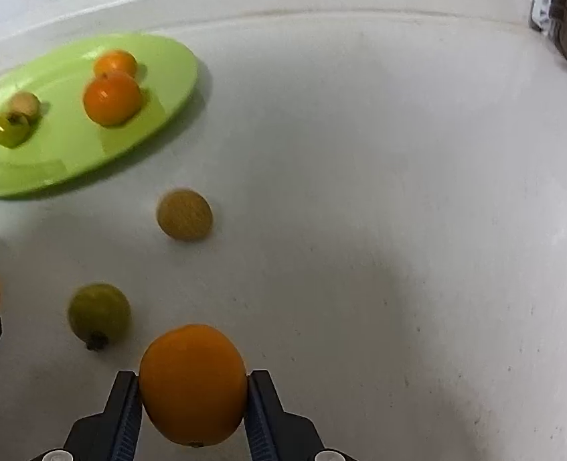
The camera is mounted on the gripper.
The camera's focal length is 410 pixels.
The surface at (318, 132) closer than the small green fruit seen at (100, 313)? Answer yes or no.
No.
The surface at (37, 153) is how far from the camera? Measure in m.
0.256 m.
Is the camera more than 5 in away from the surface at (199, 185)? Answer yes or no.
Yes.
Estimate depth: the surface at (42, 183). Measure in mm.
213 mm.
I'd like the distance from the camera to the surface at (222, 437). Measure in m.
0.102 m.
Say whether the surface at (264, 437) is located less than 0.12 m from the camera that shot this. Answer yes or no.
Yes.
